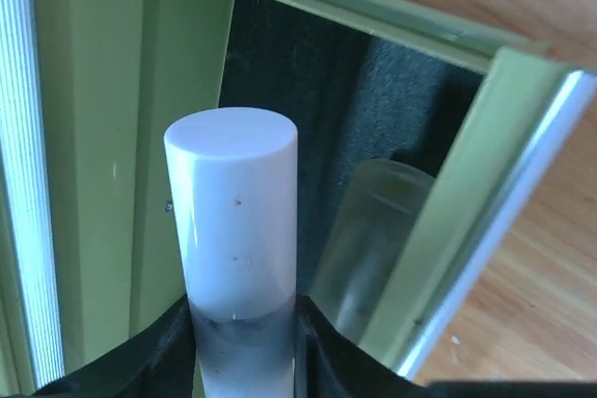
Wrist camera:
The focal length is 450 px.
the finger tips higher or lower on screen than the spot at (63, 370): higher
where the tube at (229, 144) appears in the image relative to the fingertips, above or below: above
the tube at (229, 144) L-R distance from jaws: left by 2 mm
